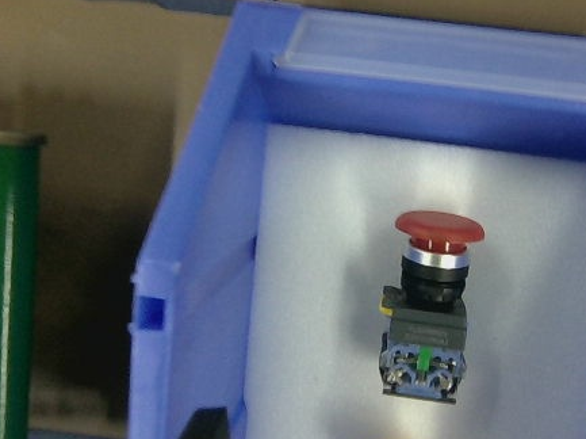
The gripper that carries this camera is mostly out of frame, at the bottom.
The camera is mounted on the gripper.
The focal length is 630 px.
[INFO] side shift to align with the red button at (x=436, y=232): Right by 0.6in.
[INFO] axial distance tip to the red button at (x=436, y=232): 4.1in.
